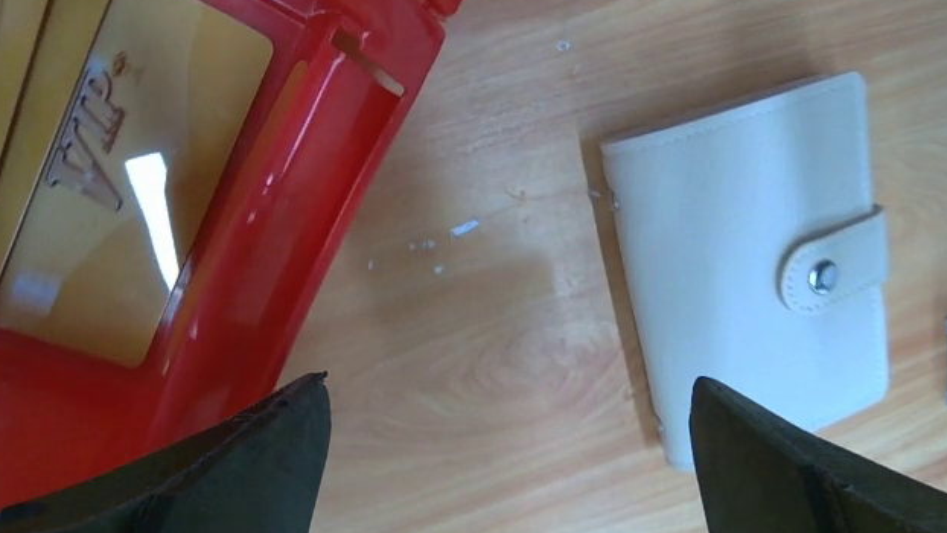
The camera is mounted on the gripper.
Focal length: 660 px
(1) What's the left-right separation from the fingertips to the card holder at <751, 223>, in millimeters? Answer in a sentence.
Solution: Centering the tool tip on the card holder at <751, 223> calls for a sideways translation of 66 millimeters right.
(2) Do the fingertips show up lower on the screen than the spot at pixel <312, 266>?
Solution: Yes.
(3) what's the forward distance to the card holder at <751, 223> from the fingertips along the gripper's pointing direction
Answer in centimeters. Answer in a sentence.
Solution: The approach depth from the fingertips to the card holder at <751, 223> is about 5.2 centimeters.
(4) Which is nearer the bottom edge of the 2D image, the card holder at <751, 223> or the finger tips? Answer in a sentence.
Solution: The finger tips are nearer the bottom of the 2D image than the card holder at <751, 223>.
